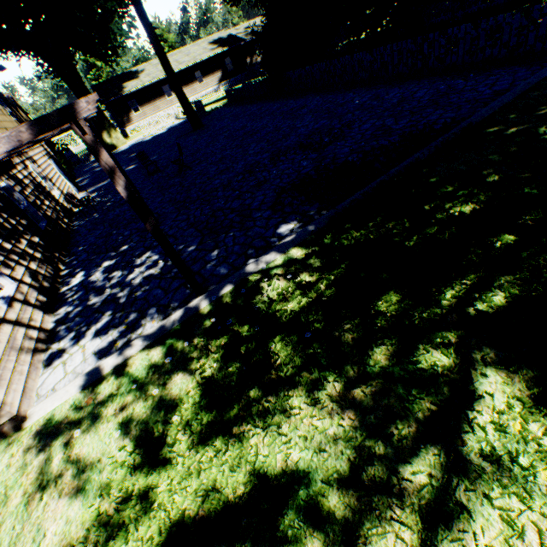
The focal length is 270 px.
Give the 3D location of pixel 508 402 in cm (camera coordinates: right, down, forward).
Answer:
(204, 113, 238)

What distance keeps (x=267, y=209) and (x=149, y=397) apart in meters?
4.72

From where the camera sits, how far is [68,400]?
4215 millimetres

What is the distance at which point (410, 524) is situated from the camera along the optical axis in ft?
6.73

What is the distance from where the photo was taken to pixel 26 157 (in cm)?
1220

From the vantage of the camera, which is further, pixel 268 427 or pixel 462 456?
pixel 268 427

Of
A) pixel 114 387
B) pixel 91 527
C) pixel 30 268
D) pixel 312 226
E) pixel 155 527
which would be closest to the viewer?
pixel 155 527

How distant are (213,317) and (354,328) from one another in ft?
7.50

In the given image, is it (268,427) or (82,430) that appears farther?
(82,430)

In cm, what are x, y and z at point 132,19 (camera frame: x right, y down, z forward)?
(-1496, -2706, 2911)

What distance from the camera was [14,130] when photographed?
301cm

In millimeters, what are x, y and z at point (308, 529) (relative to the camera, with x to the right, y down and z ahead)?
(281, 2080, 2223)

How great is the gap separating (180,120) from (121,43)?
1121 cm

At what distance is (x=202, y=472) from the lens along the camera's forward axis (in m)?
2.81

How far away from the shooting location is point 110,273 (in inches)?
279

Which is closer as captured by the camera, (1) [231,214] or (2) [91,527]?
(2) [91,527]

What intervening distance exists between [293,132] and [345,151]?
4220 millimetres

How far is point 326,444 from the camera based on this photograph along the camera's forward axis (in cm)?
262

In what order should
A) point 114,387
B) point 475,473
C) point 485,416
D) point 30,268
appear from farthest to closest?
point 30,268
point 114,387
point 485,416
point 475,473

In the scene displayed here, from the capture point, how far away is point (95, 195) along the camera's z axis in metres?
15.5

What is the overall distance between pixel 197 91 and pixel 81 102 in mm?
44414

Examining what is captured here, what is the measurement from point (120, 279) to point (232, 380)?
471 cm

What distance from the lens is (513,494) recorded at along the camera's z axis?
1985 mm
